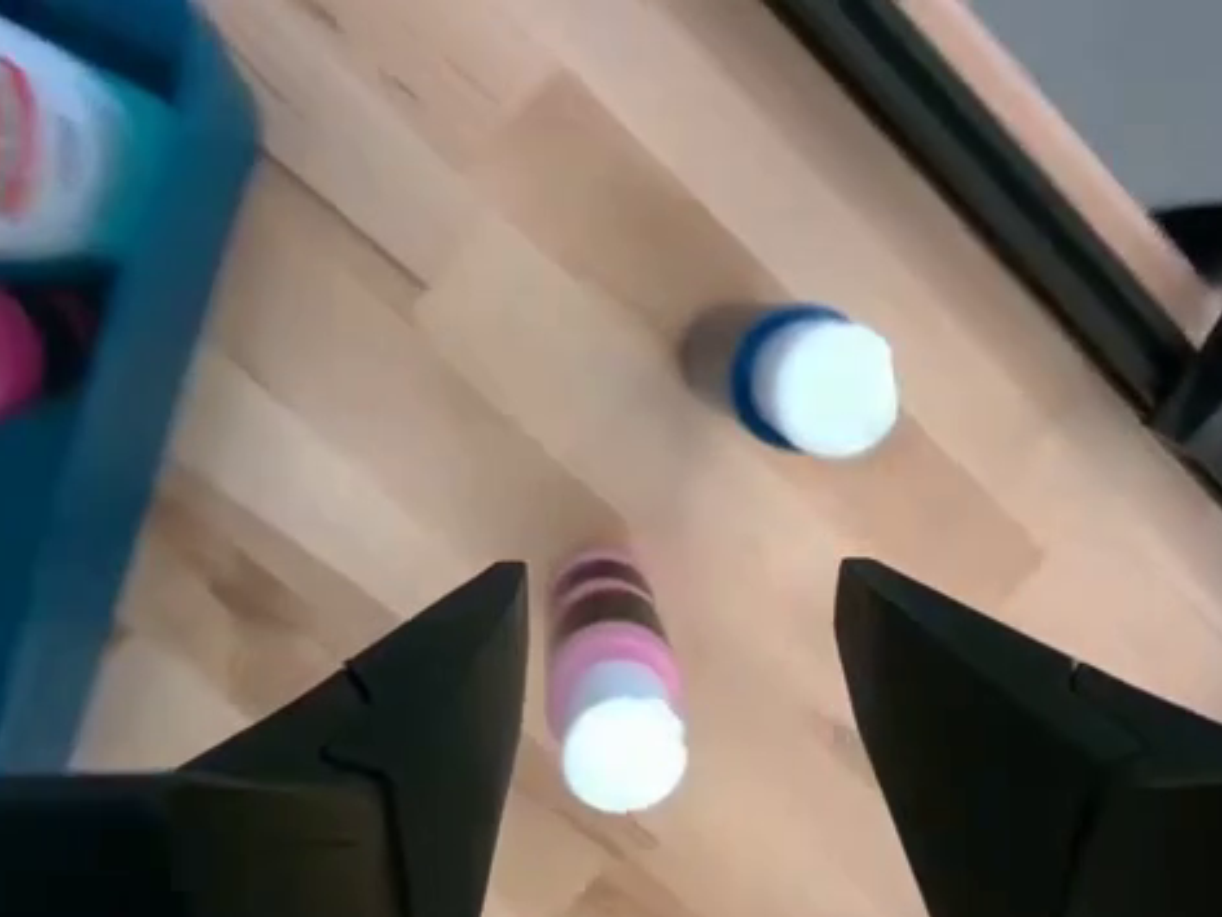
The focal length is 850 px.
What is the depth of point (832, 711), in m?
0.289
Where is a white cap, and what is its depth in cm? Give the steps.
Position in the image: (824, 376)
Edges: (824, 319), (824, 457)
Span in the image = 457 - 319 = 138 px
Actual span ~ 2.7 cm
Depth = focal length * actual span / span in the image = 850 * 2.7 / 138 = 16.6 cm
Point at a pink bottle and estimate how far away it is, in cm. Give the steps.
Position in the image: (612, 685)
Edges: (550, 686), (679, 675)
Span in the image = sqrt((679 - 550)**2 + (686 - 675)**2) = 129 px
Actual span ~ 3.0 cm
Depth = focal length * actual span / span in the image = 850 * 3.0 / 129 = 19.8 cm
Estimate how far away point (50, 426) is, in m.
0.253
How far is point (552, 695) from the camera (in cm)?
20.0
